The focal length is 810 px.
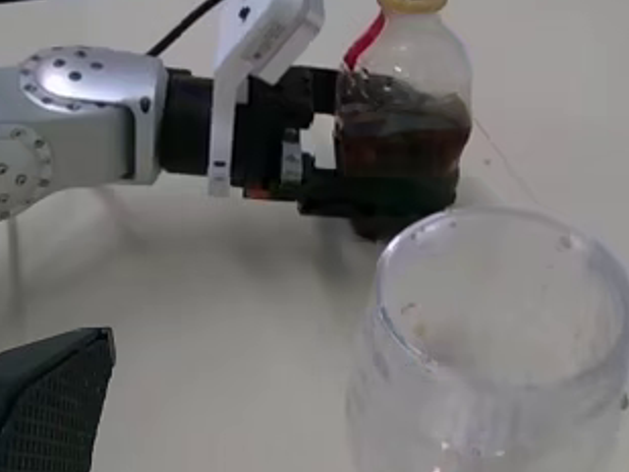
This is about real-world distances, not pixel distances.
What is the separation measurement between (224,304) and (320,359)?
59mm

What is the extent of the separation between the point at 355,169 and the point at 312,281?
0.205ft

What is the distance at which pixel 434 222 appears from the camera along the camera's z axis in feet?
0.642

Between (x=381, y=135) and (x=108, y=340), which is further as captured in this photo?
(x=381, y=135)

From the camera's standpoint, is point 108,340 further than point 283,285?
No

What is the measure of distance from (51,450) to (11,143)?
11.35 inches

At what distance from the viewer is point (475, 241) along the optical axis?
0.197m

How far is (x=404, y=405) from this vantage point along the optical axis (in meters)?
0.185

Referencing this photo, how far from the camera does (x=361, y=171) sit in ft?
1.300

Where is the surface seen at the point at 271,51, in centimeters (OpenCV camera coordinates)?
(-1.8, -7.6, 33.9)

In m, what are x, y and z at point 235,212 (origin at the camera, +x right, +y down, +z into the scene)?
(-0.045, -0.013, 0.450)

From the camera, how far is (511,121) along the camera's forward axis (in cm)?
50.8

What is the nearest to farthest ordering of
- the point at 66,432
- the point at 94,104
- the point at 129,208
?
the point at 66,432 → the point at 94,104 → the point at 129,208

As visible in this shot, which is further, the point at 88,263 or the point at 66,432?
the point at 88,263

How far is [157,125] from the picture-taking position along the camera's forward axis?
0.368 meters

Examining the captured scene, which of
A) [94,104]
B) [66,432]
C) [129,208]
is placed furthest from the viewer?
[129,208]

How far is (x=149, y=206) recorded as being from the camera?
1.491 ft

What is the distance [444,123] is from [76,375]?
32.1 cm

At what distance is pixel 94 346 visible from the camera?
95 mm

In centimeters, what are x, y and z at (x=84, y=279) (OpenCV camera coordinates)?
(-12.0, 2.3, 41.7)

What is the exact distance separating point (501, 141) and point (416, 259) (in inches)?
12.54

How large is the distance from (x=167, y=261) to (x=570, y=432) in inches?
11.12

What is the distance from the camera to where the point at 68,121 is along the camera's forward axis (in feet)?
1.150
